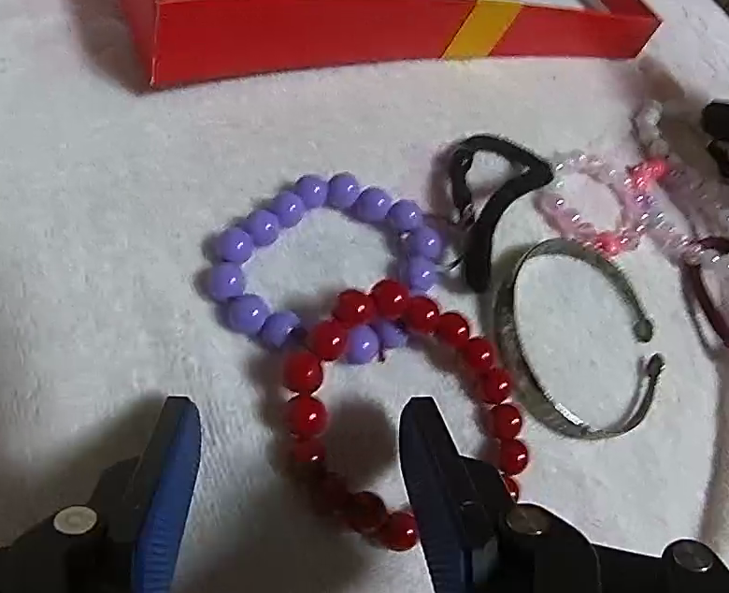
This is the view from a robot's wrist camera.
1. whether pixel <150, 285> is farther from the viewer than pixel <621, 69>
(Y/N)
N
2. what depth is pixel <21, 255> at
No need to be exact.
126 mm
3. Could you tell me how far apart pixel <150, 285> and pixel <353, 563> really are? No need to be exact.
82 mm
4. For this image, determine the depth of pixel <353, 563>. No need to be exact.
119 mm
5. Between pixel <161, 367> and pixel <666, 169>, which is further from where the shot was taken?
pixel <666, 169>
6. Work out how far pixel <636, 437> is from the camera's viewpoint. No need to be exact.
158 mm
